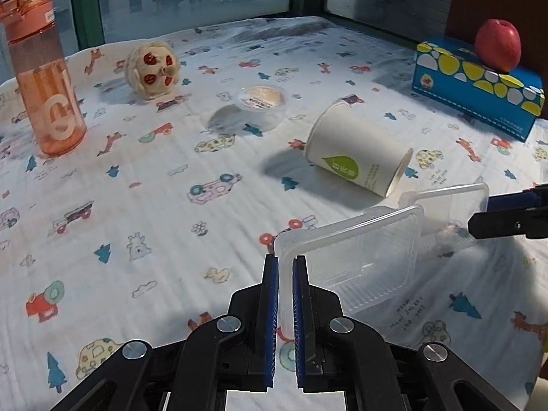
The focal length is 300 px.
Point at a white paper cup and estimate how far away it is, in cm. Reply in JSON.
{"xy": [345, 144], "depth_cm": 26.1}
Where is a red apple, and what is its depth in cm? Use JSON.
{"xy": [499, 46], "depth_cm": 32.9}
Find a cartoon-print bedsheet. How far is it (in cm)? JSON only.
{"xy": [44, 264], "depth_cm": 19.8}
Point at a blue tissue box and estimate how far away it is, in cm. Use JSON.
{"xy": [449, 73], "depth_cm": 39.8}
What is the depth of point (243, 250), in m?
0.230
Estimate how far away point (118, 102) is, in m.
0.403
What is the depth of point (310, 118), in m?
0.380
